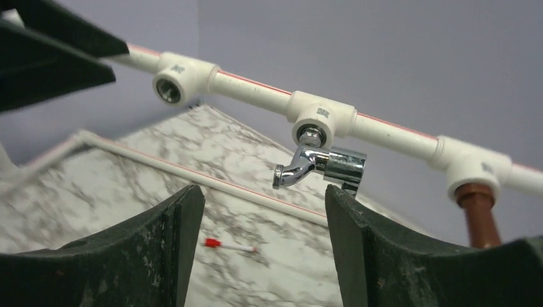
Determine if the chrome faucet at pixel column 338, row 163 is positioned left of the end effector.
no
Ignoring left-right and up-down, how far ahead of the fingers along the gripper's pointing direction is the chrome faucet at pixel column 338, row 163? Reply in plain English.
Along where the gripper points, the separation between its tips and the chrome faucet at pixel column 338, row 163 is 2.0 inches.
